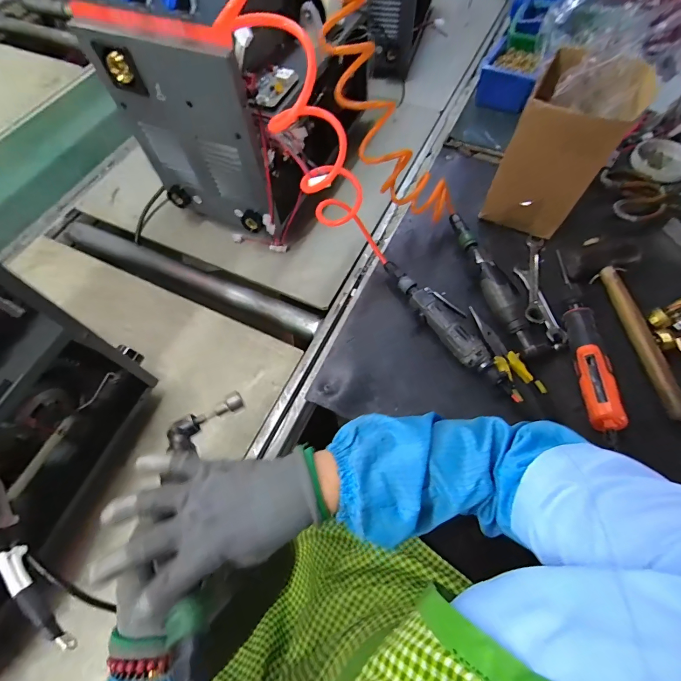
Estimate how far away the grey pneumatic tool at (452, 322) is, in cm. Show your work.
Opposite edges: (386, 262), (520, 400)
Real size parallel to the image plane ≈ 29.7 cm
Apparent size = √((520 - 386)² + (400 - 262)²) = 192 px
Focal length ≈ 350 px
Depth = focal length · real size / apparent size = 350 · 29.7 / 192 = 54.1 cm
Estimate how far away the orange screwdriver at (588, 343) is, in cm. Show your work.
Opposite edges: (556, 250), (613, 433)
Real size parallel to the image plane ≈ 28.5 cm
Apparent size = √((613 - 556)² + (433 - 250)²) = 192 px
Depth = focal length · real size / apparent size = 350 · 28.5 / 192 = 52.0 cm
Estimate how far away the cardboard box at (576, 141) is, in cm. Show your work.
Opposite edges: (641, 61), (530, 236)
Real size parallel to the image plane ≈ 33.2 cm
Apparent size = √((641 - 530)² + (236 - 61)²) = 207 px
Depth = focal length · real size / apparent size = 350 · 33.2 / 207 = 56.1 cm
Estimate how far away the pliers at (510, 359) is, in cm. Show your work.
Opposite edges: (469, 306), (544, 397)
Real size parallel to the image plane ≈ 17.6 cm
Apparent size = √((544 - 469)² + (397 - 306)²) = 118 px
Depth = focal length · real size / apparent size = 350 · 17.6 / 118 = 52.2 cm
